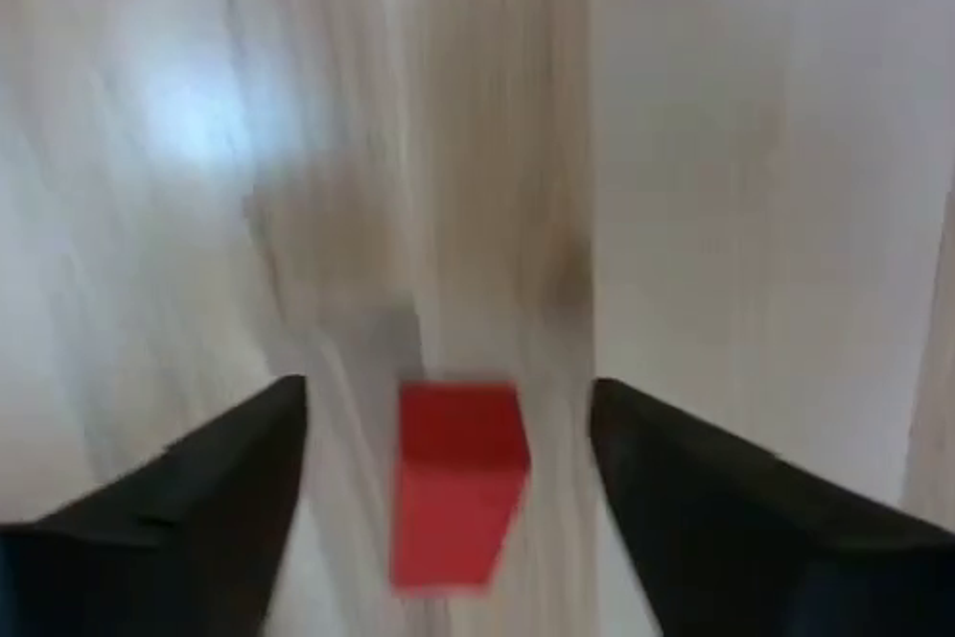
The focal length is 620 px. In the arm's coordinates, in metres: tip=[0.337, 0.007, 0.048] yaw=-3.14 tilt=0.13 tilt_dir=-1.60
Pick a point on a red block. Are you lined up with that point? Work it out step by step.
Red block: pixel (453, 465)
Spot straight below the gripper: (436, 334)
Error right in the picture ~ 0.002 m
Error up in the picture ~ -0.020 m
Picture right, in the arm's axes = (cos(yaw), sin(yaw)) = (cos(-3.14), sin(-3.14)) = (-1.000, -0.002)
Picture up, in the arm's axes = (-sin(yaw), cos(yaw)) = (0.002, -1.000)
Move = error right * picture right + error up * picture up = 0.002 * (-1.000, -0.002) + (-0.020) * (0.002, -1.000) = (-0.002, 0.020) m
Goal = tip + move = (0.337, 0.007) + (-0.002, 0.020) = (0.335, 0.027) m
Length of the move = sqrt((-0.002)**2 + 0.020**2) = 0.02010 m
Lined up (within 0.02 m)? 0.02010 >= 0.02, so no
